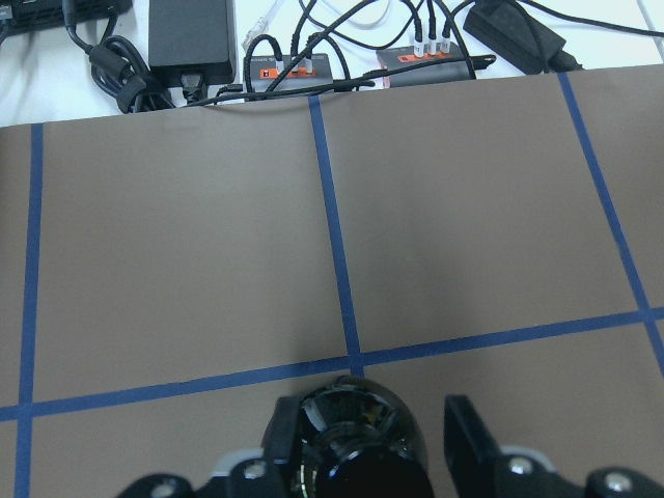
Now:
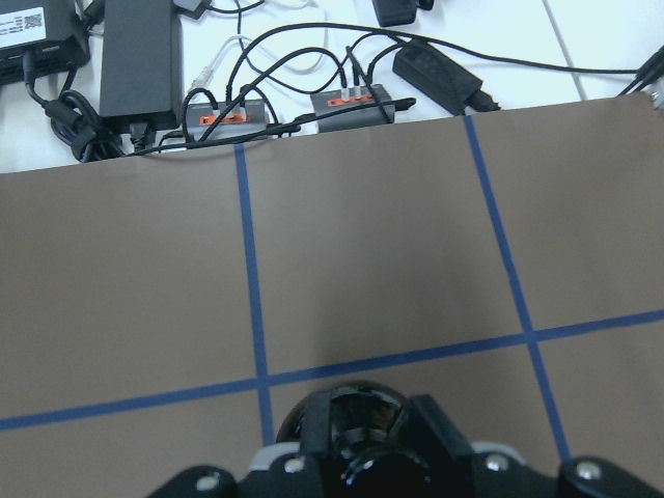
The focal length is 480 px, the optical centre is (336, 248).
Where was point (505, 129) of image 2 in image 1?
[605, 88]
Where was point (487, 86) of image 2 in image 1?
[568, 47]
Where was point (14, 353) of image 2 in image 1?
[64, 323]
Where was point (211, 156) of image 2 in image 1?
[282, 108]
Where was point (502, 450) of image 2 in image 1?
on the gripper
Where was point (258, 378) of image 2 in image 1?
[347, 355]
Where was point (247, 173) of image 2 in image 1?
[323, 128]
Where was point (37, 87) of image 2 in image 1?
[77, 32]
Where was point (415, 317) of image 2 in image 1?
[518, 291]
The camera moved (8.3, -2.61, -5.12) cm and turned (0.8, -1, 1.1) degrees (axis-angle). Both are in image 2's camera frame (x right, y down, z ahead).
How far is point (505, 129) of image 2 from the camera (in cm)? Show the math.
Same point in image 1: (605, 88)
Lens distortion: small
Without the rotation = (605, 88) rotated by (-0.8, 1, -1.1) degrees = (612, 89)
Parallax in x = 612 - 505 = 107 px
Pixels from centre = 612 - 336 = 276 px
Depth = (focal length * move right - pixels from centre * move ahead) / parallax = (480 * 8.3 - 276 * (-5.12)) / 107 = (3984 - (-1413.12)) / 107 = 5397.12 / 107 = 50.4 cm
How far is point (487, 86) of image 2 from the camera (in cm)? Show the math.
Same point in image 1: (568, 47)
Lens distortion: small
Without the rotation = (568, 47) rotated by (-0.8, 1, -1.1) degrees = (573, 49)
Parallax in x = 573 - 487 = 86 px
Pixels from centre = 573 - 336 = 237 px
Depth = (focal length * move right - pixels from centre * move ahead) / parallax = (480 * 8.3 - 237 * (-5.12)) / 86 = (3984 - (-1213.44)) / 86 = 5197.44 / 86 = 60.4 cm
